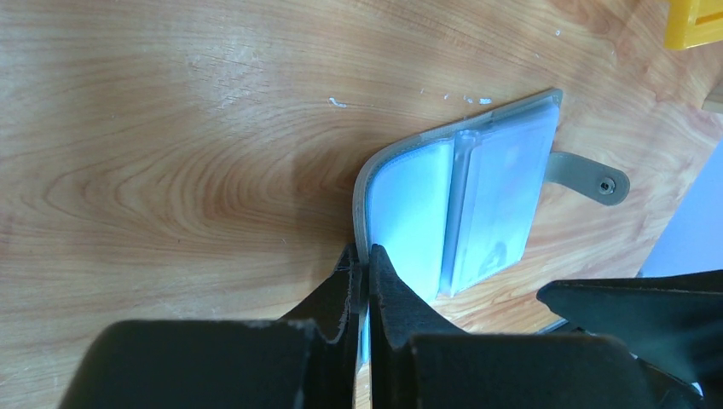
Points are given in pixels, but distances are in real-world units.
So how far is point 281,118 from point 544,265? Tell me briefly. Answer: Measured in 3D, the distance from point 281,118 to point 544,265 is 11.0in.
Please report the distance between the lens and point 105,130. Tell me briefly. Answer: In this image, the depth of point 105,130 is roughly 3.4in.
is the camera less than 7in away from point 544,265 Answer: No
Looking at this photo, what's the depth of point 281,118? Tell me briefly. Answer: Measured from the camera, point 281,118 is 4.4in away.
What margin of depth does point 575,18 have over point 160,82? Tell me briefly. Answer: The extra depth of point 575,18 over point 160,82 is 3.6in.
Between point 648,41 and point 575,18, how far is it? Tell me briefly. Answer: Taking depth into account, point 575,18 and point 648,41 are 4.1in apart.
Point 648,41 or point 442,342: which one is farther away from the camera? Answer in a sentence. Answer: Of point 648,41 and point 442,342, the more distant from the viewpoint is point 648,41.
